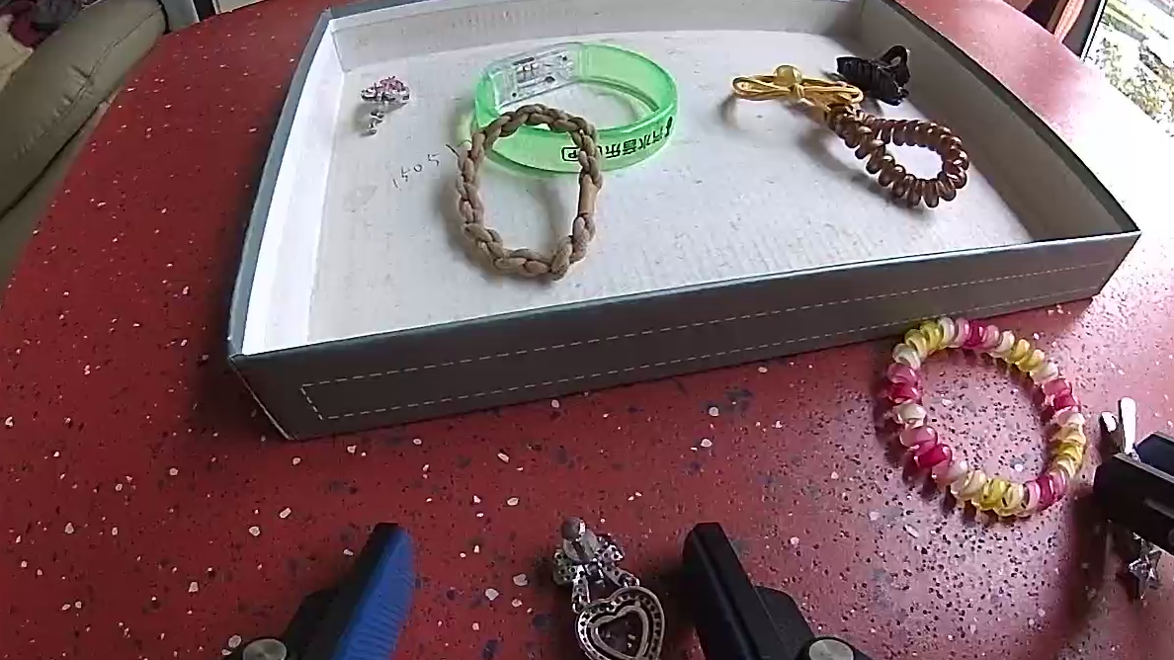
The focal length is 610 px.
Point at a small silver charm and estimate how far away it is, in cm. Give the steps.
Pixel: (620, 624)
Edges: (575, 623), (635, 577)
Size in pixels = √((635 - 575)² + (623 - 577)²) = 76 px
Physical size ≈ 1.5 cm
Distance from the camera = focal length × physical size / size in pixels = 610 × 1.5 / 76 = 12.0 cm
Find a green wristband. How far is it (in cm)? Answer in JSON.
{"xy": [516, 80], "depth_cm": 21.4}
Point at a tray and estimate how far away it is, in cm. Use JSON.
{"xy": [751, 240], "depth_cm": 17.4}
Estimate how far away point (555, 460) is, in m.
0.141
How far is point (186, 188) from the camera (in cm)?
21.9
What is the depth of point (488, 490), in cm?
13.7
